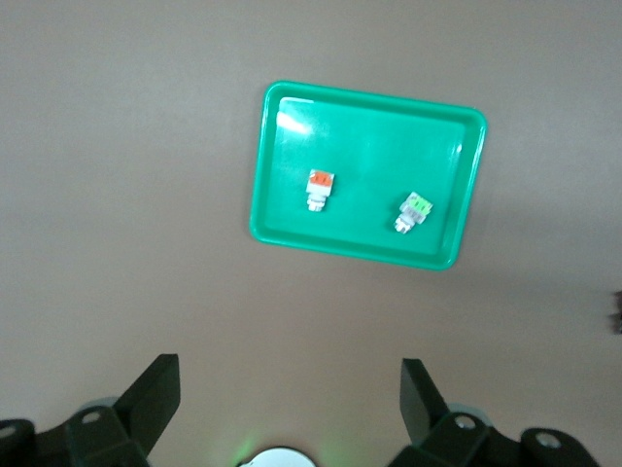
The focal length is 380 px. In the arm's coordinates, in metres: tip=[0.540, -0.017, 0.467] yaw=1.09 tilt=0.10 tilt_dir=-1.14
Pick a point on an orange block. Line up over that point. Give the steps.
Orange block: pixel (320, 190)
Going straight down, the gripper lands at: (325, 228)
Gap right in the image ≈ -0.006 m
Gap up in the image ≈ 0.064 m
Image right, in the arm's axes = (cos(yaw), sin(yaw)) = (cos(1.09), sin(1.09)) = (0.462, 0.887)
Image up, in the arm's axes = (-sin(yaw), cos(yaw)) = (-0.887, 0.462)
Move = gap right × image right + gap up × image up = -0.006 × (0.462, 0.887) + 0.064 × (-0.887, 0.462) = (-0.060, 0.024) m
Goal = tip + move = (0.540, -0.017) + (-0.060, 0.024) = (0.480, 0.007) m
Length of the move = √((-0.060)² + 0.024²) = 0.065 m
Lined up before the move (within 0.02 m)? 0.065 ≥ 0.02, so no
